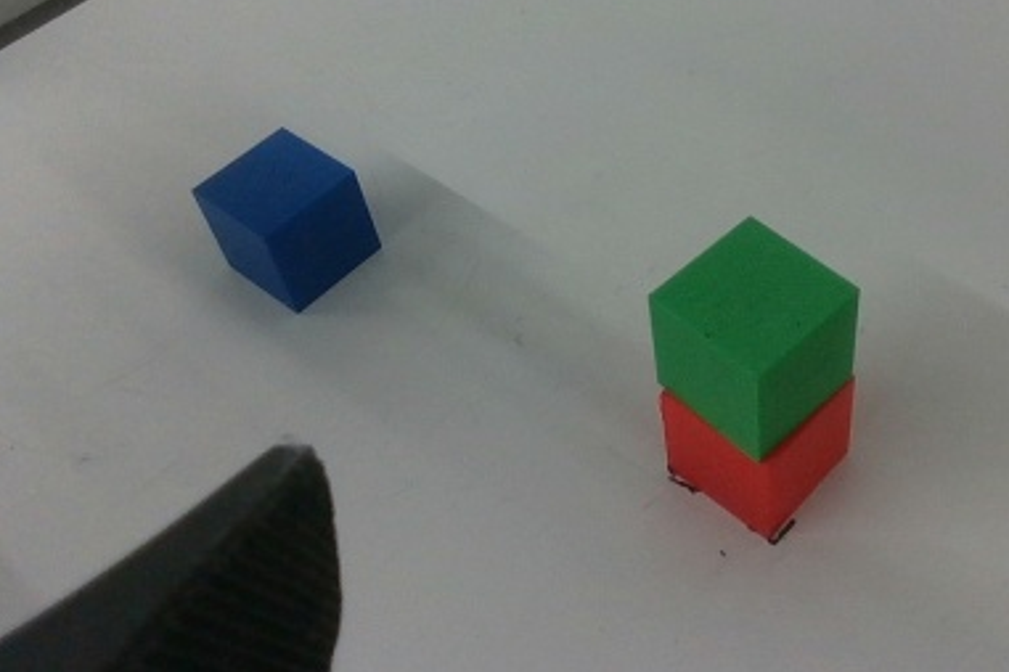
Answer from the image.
Between the green cube and the blue block, the object deeper in the scene is the blue block.
Side to side, the width of the green cube is about seven centimetres.
A string stretched from the blue block at (282,205) to the green cube at (753,310) would measure twenty-three centimetres.
